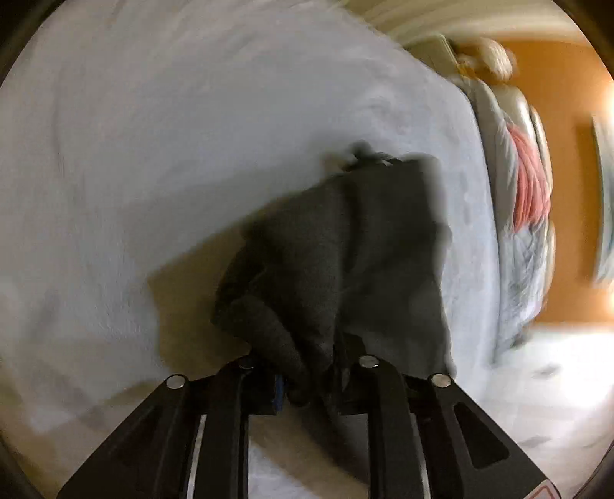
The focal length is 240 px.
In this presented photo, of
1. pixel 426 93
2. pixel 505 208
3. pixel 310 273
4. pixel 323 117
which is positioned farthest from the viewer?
pixel 505 208

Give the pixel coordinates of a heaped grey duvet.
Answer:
[514, 269]

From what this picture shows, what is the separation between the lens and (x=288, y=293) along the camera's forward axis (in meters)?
0.089

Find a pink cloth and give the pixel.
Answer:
(530, 184)

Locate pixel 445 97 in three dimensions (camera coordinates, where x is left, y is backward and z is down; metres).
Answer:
(-0.260, -0.321, -0.302)

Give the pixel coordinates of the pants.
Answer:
[345, 261]

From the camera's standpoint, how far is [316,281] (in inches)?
3.68

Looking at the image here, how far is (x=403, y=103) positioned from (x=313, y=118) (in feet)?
0.442

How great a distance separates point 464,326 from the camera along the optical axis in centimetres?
34.9

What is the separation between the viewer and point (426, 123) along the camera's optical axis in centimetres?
21.8

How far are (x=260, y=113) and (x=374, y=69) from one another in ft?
0.446

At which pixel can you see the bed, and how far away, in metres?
(154,134), 0.068 metres

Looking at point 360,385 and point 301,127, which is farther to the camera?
point 301,127

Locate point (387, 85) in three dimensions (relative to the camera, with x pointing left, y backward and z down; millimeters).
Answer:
(-70, -164, -152)

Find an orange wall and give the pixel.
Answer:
[568, 154]

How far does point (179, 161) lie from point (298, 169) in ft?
0.180

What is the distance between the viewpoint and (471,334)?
423 mm

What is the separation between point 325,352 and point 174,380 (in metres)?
0.058

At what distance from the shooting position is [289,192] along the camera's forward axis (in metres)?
0.105

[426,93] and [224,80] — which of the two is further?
[426,93]

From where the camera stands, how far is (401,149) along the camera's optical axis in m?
0.173

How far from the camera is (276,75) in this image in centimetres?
9.6
